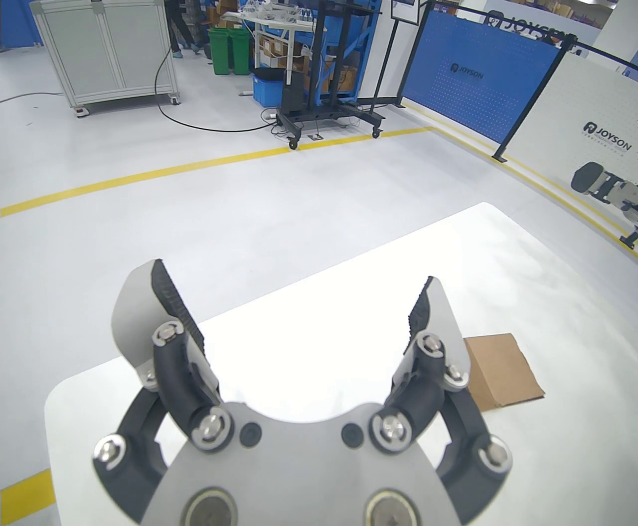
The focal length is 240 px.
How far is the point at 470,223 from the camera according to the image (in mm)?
594

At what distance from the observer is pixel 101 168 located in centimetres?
156.2

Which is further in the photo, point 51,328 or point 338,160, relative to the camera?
point 338,160

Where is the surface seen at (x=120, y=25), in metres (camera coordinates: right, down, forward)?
(-1.551, -2.043, 1.773)

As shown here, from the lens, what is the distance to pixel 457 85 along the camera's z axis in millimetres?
2659

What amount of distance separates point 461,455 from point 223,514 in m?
0.064

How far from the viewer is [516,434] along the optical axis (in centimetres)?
30.3

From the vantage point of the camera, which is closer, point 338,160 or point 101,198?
point 101,198

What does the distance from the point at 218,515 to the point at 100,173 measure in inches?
83.09

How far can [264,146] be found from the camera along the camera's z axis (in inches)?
79.09

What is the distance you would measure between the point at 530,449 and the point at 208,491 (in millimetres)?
456

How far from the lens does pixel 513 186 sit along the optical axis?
2201 millimetres

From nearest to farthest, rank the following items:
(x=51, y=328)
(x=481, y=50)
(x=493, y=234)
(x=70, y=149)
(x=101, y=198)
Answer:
(x=493, y=234) < (x=51, y=328) < (x=101, y=198) < (x=70, y=149) < (x=481, y=50)

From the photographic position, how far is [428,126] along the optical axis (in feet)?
9.509

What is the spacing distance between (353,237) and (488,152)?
248.5cm

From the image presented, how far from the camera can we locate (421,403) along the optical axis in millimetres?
66

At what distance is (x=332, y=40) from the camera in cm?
210.6

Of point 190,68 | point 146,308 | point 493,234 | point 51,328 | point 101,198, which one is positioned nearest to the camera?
point 146,308

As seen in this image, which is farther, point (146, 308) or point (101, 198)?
point (101, 198)

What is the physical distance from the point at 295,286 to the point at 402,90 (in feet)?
13.181

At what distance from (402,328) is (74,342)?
3.759ft

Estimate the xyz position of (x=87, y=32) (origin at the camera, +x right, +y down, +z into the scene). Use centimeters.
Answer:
(-177.2, -192.2, 167.0)

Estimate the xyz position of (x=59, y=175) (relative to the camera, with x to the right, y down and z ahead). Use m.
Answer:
(-1.630, -0.612, 1.463)
